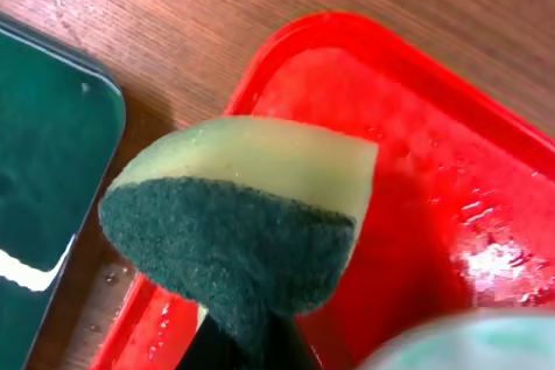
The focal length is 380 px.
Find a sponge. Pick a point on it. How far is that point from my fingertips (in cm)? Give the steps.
Where the fingertips would meet: at (249, 316), depth ≈ 9.5 cm
Sponge: at (232, 209), depth ≈ 7.5 cm
Forward = object depth - fingertip depth = 7.5 - 9.5 = -2.0 cm
Right of the fingertips ≈ -0.3 cm
Down from the fingertips ≈ -2.8 cm
Distance = sqrt(forward^2 + right^2 + down^2) = sqrt((-2.0)^2 + (-0.3)^2 + (-2.8)^2) = 3.5 cm
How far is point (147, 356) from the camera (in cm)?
23.1
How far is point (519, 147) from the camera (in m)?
0.217
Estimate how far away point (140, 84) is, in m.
0.199
